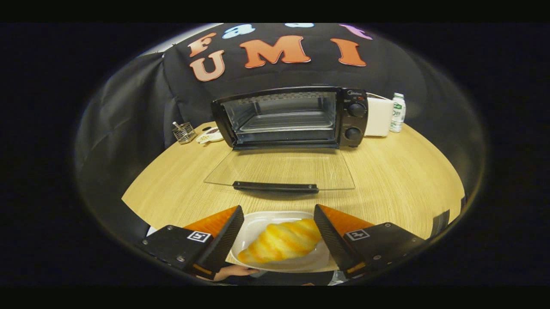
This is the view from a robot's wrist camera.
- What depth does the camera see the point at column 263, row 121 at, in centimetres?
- 41.6 centimetres
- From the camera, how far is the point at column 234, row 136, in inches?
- 15.0 inches
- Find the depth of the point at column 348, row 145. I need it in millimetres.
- 317 millimetres
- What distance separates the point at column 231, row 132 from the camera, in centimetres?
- 37.1 centimetres
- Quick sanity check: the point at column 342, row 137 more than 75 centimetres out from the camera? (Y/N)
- N
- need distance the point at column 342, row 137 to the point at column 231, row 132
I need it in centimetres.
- 29.1 centimetres
